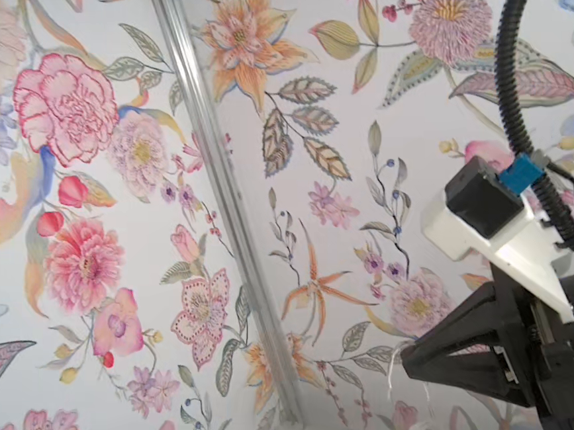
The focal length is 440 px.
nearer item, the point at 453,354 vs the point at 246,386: The point at 453,354
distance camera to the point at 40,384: 55.2 centimetres
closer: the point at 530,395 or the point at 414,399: The point at 530,395
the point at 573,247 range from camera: 24.7 centimetres
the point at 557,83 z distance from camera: 57.7 centimetres
